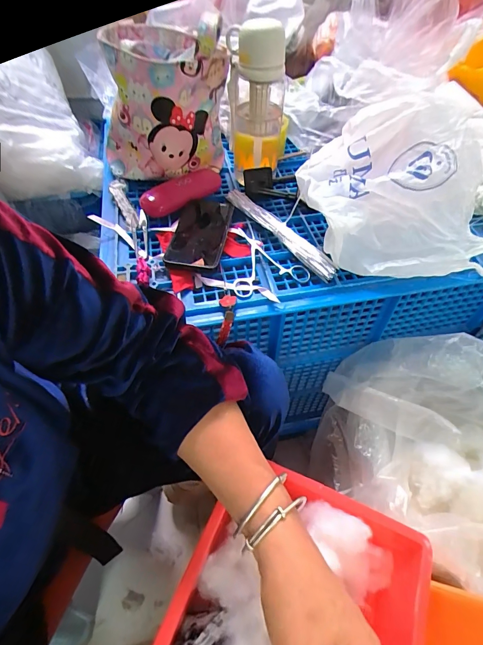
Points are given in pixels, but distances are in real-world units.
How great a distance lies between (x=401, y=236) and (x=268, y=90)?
31.4cm

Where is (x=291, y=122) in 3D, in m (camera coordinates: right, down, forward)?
(0.095, -0.383, 0.673)

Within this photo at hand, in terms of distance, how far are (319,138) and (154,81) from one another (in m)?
0.298

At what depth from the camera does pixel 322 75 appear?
0.650 metres

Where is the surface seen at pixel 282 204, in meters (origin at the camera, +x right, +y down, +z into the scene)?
(0.073, -0.212, 0.632)

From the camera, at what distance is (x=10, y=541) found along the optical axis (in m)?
0.301

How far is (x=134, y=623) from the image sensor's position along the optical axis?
0.668 metres

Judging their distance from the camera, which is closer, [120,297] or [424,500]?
[120,297]

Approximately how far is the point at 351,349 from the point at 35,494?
1.602ft

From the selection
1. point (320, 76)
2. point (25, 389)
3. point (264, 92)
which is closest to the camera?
point (25, 389)

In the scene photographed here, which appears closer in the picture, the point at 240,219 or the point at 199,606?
the point at 199,606

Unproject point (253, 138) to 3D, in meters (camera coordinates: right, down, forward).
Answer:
(0.021, -0.325, 0.620)

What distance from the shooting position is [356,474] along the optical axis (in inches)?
21.28

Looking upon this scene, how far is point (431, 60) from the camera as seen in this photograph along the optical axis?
0.531 meters

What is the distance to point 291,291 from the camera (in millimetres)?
493

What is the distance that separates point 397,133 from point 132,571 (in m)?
0.896

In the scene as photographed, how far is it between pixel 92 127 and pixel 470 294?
41.17 inches

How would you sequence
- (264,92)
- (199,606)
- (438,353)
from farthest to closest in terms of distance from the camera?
1. (264,92)
2. (438,353)
3. (199,606)

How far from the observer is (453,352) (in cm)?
49.0

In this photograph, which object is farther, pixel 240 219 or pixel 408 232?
pixel 240 219

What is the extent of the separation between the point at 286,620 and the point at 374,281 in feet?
1.318

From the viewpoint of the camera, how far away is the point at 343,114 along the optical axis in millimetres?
581

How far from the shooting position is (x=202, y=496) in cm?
73.4
